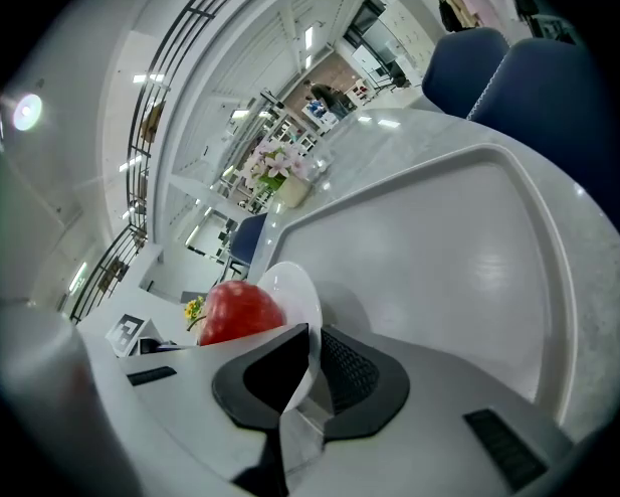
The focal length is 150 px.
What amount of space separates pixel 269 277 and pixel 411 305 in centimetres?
13.8

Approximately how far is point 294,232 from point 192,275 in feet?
20.20

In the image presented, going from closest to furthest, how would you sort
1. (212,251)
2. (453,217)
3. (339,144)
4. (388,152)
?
1. (453,217)
2. (388,152)
3. (339,144)
4. (212,251)

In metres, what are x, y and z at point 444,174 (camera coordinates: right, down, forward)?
(0.134, -0.076, 0.115)

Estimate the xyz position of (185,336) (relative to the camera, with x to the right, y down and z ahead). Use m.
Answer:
(-1.975, 1.362, 1.819)

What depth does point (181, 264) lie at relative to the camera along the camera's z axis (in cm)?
453.4

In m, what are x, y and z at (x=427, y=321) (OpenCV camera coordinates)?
(0.082, 0.050, 0.084)

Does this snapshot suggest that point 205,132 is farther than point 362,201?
Yes

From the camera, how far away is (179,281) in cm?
425.2

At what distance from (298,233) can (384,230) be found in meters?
0.20

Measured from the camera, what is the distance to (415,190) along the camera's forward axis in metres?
0.14

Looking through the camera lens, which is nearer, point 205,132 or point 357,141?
point 357,141

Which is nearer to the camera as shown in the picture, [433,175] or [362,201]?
[433,175]

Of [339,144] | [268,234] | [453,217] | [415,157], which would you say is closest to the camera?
[453,217]

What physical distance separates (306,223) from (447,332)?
27.0cm

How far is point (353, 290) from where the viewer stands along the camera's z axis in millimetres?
151

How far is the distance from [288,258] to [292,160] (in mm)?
250

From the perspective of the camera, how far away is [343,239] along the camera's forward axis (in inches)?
7.84

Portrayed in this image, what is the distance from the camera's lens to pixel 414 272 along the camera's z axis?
0.11 metres

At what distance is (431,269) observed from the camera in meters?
0.10

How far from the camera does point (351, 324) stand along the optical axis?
0.437 feet

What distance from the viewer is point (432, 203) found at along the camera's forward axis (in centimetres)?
11.8

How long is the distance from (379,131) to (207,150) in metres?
2.72
